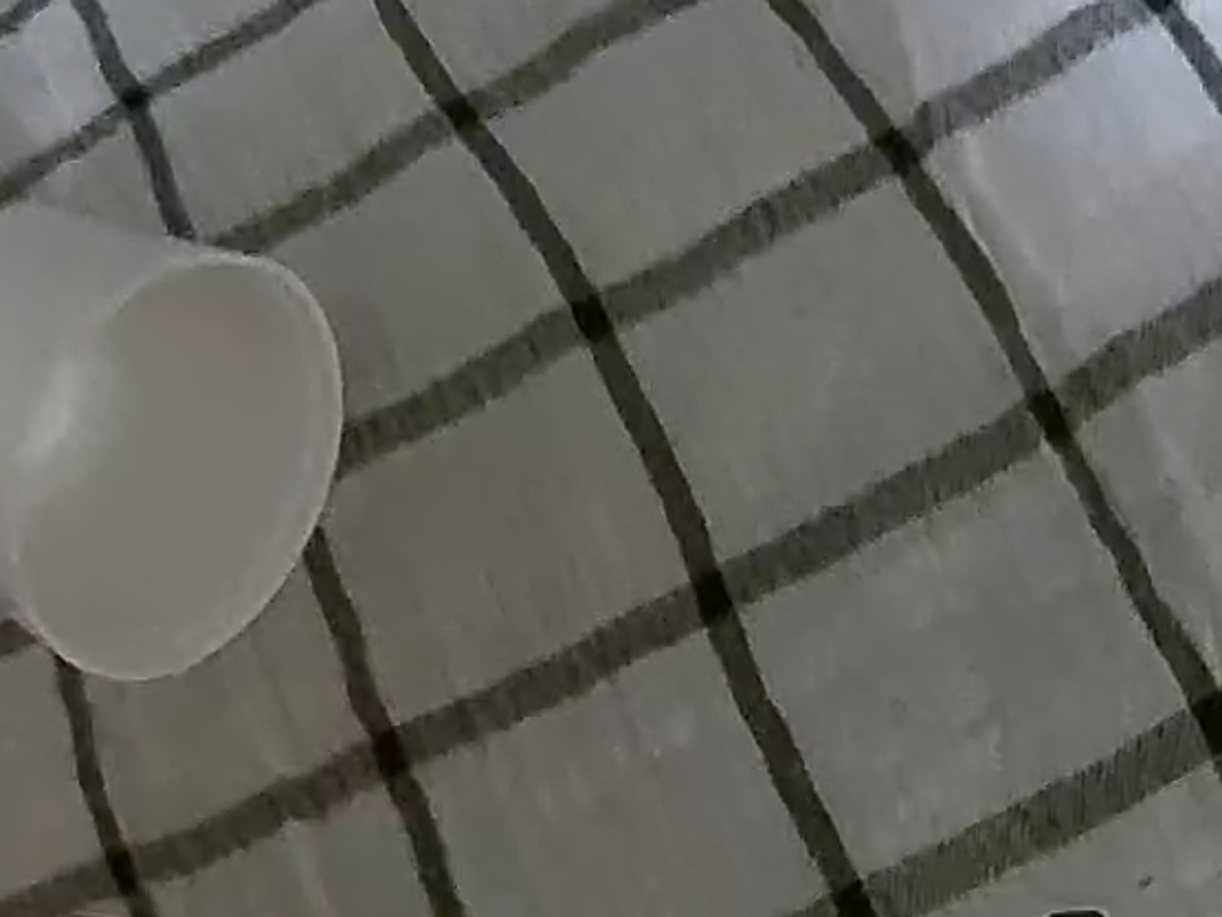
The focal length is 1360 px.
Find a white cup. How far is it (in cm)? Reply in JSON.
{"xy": [89, 418], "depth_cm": 18.2}
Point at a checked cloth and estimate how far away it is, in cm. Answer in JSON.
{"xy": [1078, 278], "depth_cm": 20.1}
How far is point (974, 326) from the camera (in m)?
0.20
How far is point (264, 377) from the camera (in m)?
0.21
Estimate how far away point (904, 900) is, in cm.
18.9
